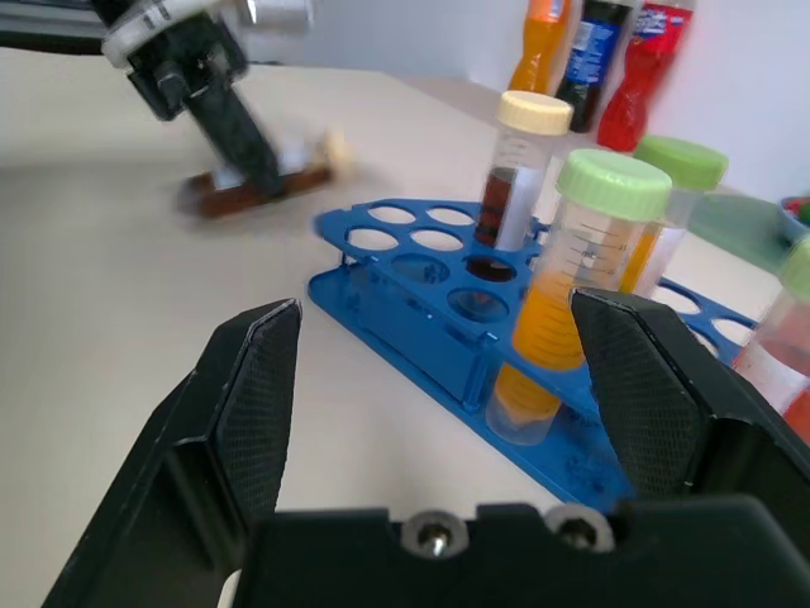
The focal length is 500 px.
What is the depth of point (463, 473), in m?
0.20
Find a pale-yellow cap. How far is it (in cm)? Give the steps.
Pixel: (533, 113)
Opposite edges: (500, 106), (570, 120)
Apparent span = sqrt((570 - 500)^2 + (120 - 106)^2) = 71 px
True span: about 3.2 cm
Depth = focal length * true span / apparent span = 500 * 3.2 / 71 = 22.5 cm
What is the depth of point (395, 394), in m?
0.23
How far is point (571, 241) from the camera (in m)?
0.16
